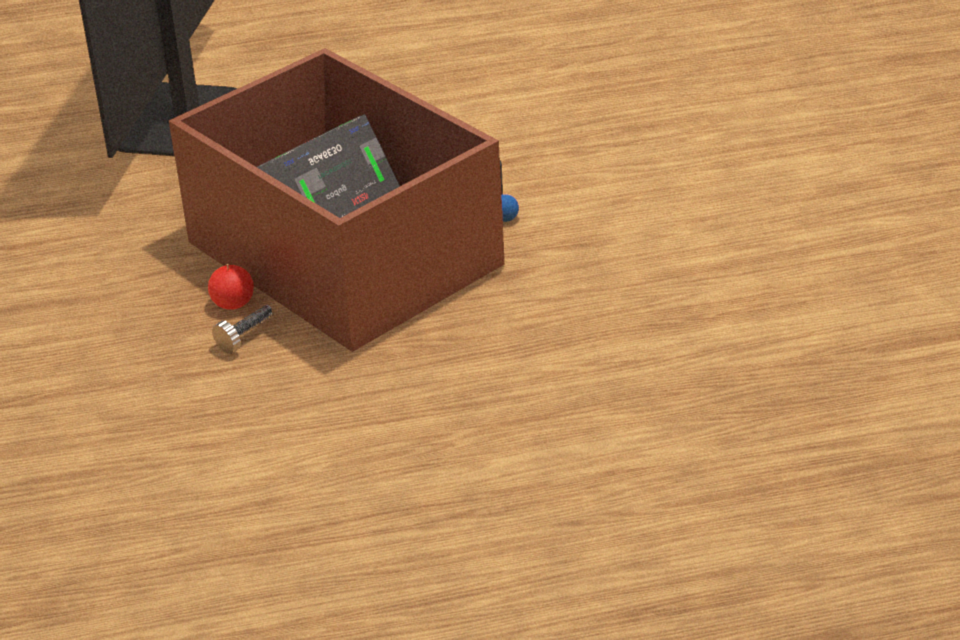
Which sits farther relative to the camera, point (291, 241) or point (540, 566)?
point (291, 241)

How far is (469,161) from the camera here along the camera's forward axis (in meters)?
2.86

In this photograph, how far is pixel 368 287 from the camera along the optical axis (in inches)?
111.27

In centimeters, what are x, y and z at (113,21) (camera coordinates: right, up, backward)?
(-56.3, 45.8, -306.4)

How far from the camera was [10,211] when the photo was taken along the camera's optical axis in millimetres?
3198

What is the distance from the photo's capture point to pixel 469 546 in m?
2.53

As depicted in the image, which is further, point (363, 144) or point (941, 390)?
point (363, 144)

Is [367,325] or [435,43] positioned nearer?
[367,325]

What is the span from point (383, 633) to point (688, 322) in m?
0.73

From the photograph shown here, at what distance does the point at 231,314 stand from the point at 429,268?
12.00 inches

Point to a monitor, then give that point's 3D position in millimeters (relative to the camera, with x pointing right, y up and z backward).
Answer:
(139, 66), at (-544, 405, -3187)

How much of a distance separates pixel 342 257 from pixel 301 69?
45.9 cm

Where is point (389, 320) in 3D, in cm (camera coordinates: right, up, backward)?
(-13.1, -0.1, -288.9)

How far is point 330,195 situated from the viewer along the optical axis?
300.0cm

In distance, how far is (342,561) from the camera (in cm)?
251.7

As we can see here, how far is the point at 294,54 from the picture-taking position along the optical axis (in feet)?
11.69

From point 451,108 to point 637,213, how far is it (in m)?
0.45

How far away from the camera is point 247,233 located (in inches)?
115.85
